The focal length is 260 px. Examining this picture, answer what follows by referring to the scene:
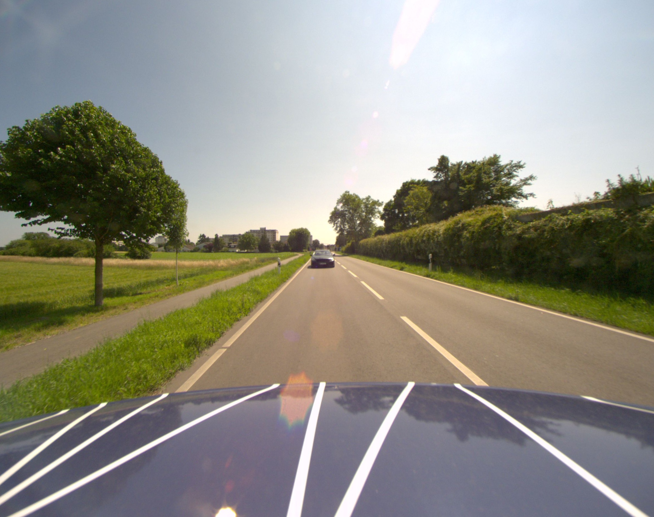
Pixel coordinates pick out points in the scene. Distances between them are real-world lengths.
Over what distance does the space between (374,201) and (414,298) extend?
175ft

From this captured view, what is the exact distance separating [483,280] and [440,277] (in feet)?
5.85

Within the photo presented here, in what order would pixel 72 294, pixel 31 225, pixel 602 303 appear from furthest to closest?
pixel 72 294 > pixel 31 225 > pixel 602 303

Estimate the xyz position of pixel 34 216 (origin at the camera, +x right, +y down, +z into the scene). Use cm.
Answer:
(-1068, -154, 938)

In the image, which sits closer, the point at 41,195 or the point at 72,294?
the point at 41,195

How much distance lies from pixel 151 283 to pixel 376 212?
2032 inches

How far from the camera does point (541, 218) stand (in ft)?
30.4

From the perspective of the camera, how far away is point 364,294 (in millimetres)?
9224

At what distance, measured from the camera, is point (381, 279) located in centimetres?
1362

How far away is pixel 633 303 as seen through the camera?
20.0 ft

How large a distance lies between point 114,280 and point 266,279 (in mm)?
16263

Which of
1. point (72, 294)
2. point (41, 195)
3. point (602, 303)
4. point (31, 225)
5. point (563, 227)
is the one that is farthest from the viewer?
point (72, 294)

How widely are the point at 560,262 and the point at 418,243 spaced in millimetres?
11858

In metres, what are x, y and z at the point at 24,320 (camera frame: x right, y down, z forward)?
(-12.28, 2.49, 10.53)

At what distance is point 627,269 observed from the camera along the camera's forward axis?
6439 millimetres

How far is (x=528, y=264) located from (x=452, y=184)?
1900cm

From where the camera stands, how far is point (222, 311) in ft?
19.4

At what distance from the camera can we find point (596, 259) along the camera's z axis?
709 cm

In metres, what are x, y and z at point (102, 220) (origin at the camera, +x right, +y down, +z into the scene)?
(-8.16, -1.40, 9.39)

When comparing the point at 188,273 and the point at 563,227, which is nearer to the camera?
the point at 563,227

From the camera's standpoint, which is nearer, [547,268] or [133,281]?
[547,268]

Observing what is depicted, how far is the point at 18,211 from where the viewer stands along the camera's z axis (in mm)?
8651

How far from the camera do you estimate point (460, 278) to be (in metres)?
12.4
